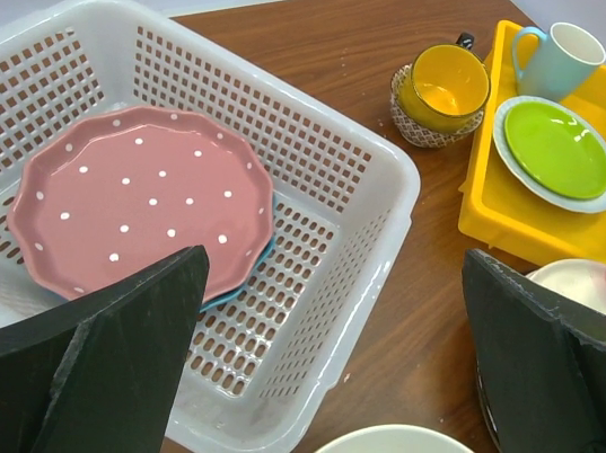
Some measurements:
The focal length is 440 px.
If the left and right halves of the photo were swapped, would the part of the plastic bin at (95, 53) end up in the left half?
Options: yes | no
Answer: no
Would the left arm have the shorter reach to the pink dotted plate at (138, 185), if arms stood at the photo's left and right edges?
Options: no | yes
Answer: yes
